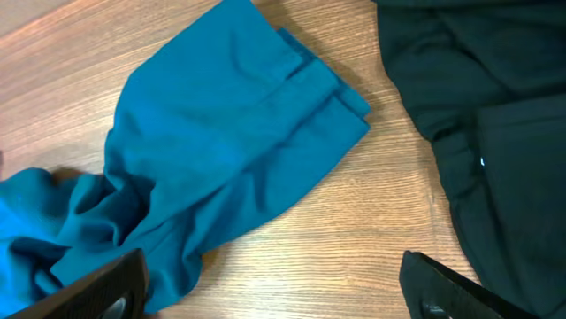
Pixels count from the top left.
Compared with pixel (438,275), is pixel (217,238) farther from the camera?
Yes
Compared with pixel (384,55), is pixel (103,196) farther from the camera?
Yes
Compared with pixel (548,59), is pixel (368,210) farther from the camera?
Yes
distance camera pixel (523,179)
189mm
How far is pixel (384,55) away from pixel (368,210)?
134mm
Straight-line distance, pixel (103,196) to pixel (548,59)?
394mm
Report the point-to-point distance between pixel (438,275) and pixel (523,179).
167mm
